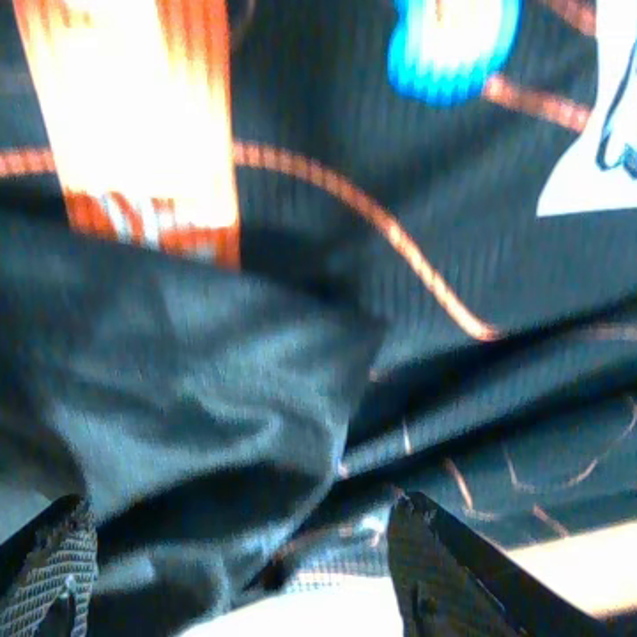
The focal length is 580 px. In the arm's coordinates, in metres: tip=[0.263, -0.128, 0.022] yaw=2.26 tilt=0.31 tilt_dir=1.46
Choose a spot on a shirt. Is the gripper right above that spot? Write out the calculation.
Shirt: pixel (202, 383)
Going straight down, the gripper lands at: (221, 451)
Gap right in the image ≈ -0.003 m
Gap up in the image ≈ 0.018 m
Image right, in the arm's axes = (cos(yaw), sin(yaw)) = (cos(2.26), sin(2.26)) = (-0.636, 0.772)
Image up, in the arm's axes = (-sin(yaw), cos(yaw)) = (-0.772, -0.636)
Move = gap right × image right + gap up × image up = -0.003 × (-0.636, 0.772) + 0.018 × (-0.772, -0.636) = (-0.012, -0.014) m
Goal = tip + move = (0.263, -0.128) + (-0.012, -0.014) = (0.251, -0.142) m
Distance to move = √((-0.012)² + (-0.014)²) = 0.018 m
Lined up (within 0.02 m)? 0.018 < 0.02, so yes
